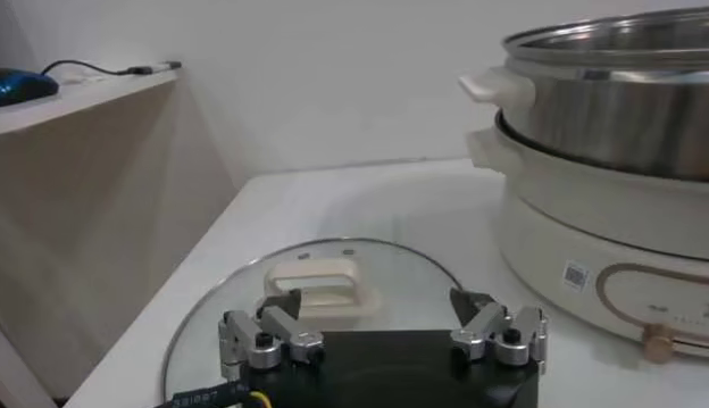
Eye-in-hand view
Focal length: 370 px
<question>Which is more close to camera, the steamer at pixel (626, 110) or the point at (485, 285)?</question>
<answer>The steamer at pixel (626, 110) sits closer.</answer>
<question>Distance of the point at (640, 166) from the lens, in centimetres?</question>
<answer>23.1 centimetres or so.</answer>
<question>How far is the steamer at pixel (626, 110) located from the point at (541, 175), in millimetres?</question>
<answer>About 80 millimetres apart.</answer>
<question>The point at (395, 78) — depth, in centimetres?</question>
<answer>62.9 centimetres, roughly.</answer>
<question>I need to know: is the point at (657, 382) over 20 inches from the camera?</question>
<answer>No</answer>
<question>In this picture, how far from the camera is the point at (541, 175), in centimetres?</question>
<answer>29.5 centimetres from the camera.</answer>
